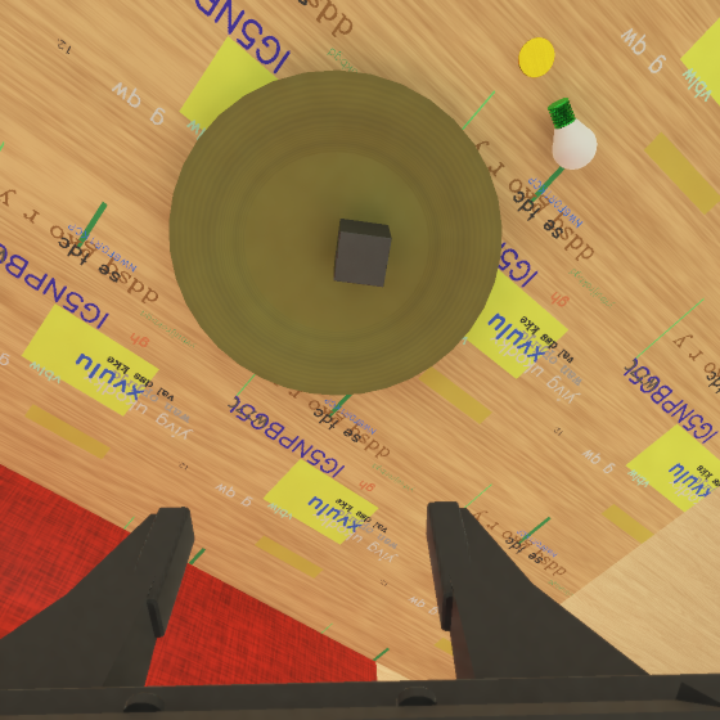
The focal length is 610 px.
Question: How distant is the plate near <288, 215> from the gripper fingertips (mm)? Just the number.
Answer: 261

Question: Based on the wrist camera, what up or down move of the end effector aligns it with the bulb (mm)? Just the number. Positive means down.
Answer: -48

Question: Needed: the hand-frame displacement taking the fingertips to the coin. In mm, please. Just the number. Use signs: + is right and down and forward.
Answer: +109, -87, +262

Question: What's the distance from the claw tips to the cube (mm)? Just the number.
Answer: 232

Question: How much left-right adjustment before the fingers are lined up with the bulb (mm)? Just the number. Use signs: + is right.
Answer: +128

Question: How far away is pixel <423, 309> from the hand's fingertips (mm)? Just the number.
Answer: 269

